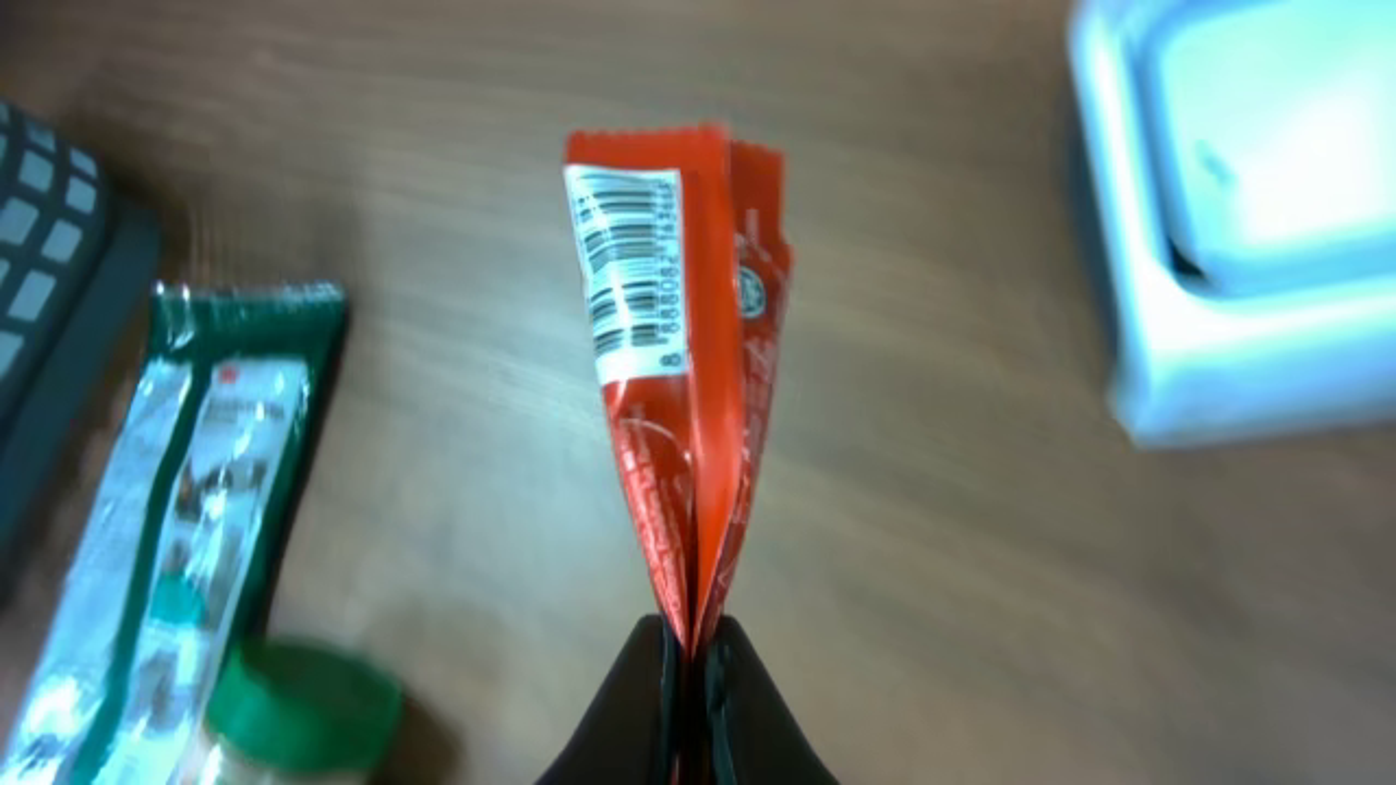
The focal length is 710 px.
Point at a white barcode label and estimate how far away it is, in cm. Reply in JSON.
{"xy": [627, 203], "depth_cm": 9.6}
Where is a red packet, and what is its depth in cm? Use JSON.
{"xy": [670, 188], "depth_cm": 9.7}
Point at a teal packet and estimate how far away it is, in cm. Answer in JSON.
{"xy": [166, 587], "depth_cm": 33.5}
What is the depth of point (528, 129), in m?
0.367
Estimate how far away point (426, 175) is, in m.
0.382
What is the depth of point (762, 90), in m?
0.327
